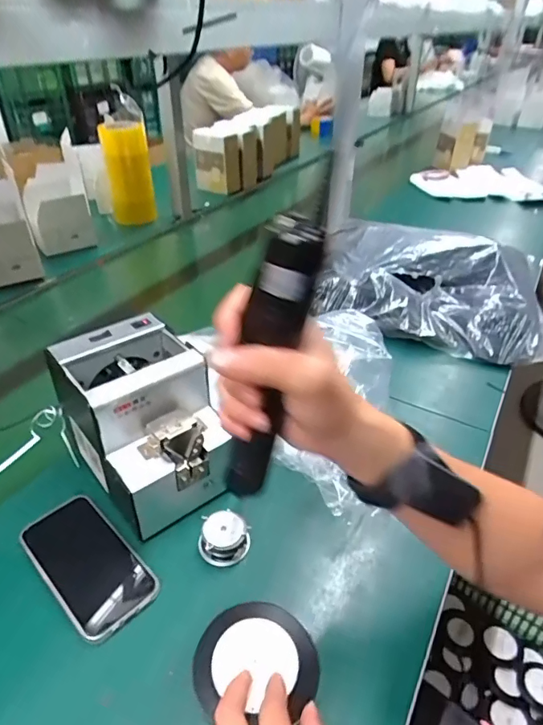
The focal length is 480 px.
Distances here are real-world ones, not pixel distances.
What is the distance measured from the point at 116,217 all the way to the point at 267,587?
1041 millimetres

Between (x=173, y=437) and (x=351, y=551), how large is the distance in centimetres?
21.2

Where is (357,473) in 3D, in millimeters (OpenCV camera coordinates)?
(62, 81, 350)

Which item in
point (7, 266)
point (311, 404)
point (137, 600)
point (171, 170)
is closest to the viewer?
point (311, 404)

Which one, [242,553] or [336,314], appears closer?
[242,553]

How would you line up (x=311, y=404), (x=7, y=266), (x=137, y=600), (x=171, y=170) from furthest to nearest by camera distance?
(x=171, y=170) → (x=7, y=266) → (x=137, y=600) → (x=311, y=404)

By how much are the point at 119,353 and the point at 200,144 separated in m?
1.06

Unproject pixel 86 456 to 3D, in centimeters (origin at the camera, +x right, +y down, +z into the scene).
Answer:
(-21.5, 10.9, 55.6)

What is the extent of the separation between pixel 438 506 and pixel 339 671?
0.863 ft

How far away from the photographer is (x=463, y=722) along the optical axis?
53.0 centimetres

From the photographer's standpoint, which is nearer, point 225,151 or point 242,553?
point 242,553

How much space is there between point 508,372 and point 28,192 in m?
1.09

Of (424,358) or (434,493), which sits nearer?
(434,493)

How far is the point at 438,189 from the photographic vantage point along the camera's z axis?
1.52 meters

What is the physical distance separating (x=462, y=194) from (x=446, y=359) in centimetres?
95.9

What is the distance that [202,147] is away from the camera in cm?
137.8

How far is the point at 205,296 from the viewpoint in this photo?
1.30 m

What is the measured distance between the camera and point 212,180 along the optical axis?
55.41 inches

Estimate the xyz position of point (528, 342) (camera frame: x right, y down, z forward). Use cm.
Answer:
(39.5, -3.0, 73.8)

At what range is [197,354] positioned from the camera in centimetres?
49.6

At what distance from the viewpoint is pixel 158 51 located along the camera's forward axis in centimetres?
60.0

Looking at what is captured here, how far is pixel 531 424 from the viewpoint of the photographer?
1.73 m

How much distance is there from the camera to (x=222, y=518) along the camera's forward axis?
475 millimetres
